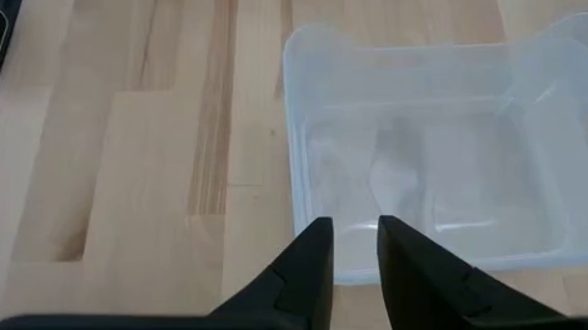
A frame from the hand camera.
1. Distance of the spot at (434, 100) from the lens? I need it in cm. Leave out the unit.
31.3
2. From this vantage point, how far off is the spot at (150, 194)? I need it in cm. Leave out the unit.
29.0
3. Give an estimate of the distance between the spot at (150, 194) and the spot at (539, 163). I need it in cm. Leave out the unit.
28.5
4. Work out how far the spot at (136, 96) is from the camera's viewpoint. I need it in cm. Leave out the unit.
31.8
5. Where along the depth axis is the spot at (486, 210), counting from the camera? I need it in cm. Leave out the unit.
28.1
